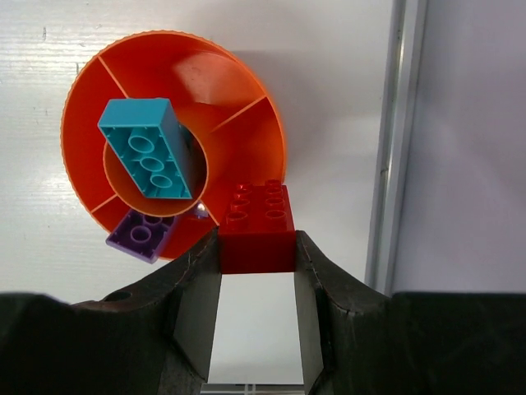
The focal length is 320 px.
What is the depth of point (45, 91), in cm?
28.3
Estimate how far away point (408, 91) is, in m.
0.292
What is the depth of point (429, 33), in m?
0.272
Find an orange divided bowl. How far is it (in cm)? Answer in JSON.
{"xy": [218, 98], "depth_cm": 27.0}
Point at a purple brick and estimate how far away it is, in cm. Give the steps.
Pixel: (141, 234)
Opposite edges: (121, 222), (166, 242)
Size in pixels = √((166 − 121)² + (242 − 222)²) = 49 px
Physical size ≈ 3.4 cm
Distance from the camera = focal length × physical size ÷ size in pixels = 320 × 3.4 ÷ 49 = 22.2 cm
